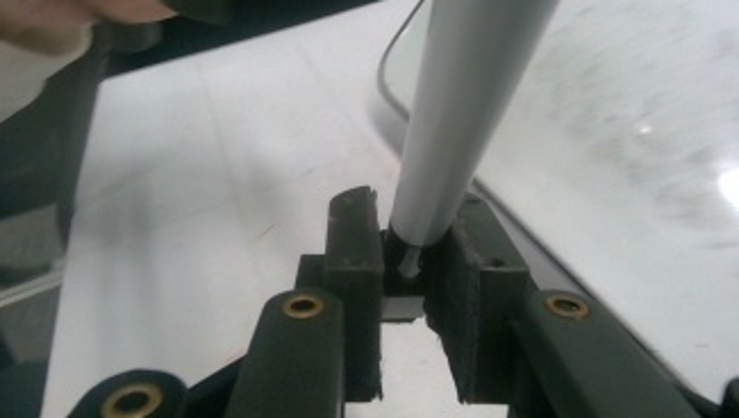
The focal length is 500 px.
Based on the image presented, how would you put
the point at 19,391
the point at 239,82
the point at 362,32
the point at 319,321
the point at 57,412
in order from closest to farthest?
the point at 319,321
the point at 57,412
the point at 19,391
the point at 239,82
the point at 362,32

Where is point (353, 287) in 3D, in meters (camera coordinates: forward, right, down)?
(0.076, -0.002, 0.012)

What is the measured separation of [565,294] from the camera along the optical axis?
74mm

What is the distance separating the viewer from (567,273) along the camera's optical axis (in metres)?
0.195

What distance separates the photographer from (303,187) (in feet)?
1.018

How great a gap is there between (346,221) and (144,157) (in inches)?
12.54

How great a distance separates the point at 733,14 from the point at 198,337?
258 mm

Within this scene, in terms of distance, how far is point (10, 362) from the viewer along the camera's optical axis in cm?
45.5

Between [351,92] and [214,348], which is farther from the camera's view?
[351,92]

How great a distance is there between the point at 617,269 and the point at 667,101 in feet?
0.219

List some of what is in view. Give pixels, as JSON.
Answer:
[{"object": "pale grey barrel", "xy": [469, 76]}]

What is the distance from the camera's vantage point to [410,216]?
83 millimetres

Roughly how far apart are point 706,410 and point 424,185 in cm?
4.5

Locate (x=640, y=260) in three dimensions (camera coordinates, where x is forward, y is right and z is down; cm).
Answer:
(17.6, 9.6, 1.8)

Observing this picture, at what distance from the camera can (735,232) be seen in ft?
0.518

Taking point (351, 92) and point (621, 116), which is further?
point (351, 92)

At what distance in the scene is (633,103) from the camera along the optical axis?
0.643 ft

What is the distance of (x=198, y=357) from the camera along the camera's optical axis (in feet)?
0.751
